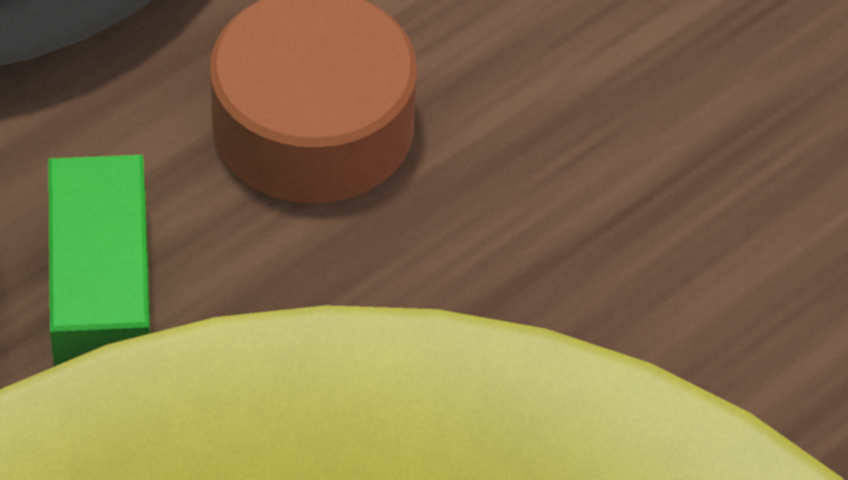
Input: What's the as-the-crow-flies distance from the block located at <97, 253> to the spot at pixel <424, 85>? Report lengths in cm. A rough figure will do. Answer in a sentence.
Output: It comes to 10 centimeters.
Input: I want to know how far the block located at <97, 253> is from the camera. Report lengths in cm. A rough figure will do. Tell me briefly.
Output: Close to 65 centimeters.
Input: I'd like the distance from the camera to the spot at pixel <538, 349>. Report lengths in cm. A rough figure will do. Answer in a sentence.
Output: I'd say 63 centimeters.
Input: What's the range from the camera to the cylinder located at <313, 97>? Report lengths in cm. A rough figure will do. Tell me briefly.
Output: 67 centimeters from the camera.
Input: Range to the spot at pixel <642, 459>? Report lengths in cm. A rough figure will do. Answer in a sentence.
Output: The spot at pixel <642, 459> sits about 63 centimeters away.
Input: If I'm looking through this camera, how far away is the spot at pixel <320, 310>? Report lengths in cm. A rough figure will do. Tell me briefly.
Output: Roughly 64 centimeters.
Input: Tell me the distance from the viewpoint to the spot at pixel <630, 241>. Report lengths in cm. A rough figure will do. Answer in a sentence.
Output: It's roughly 68 centimeters from the lens.
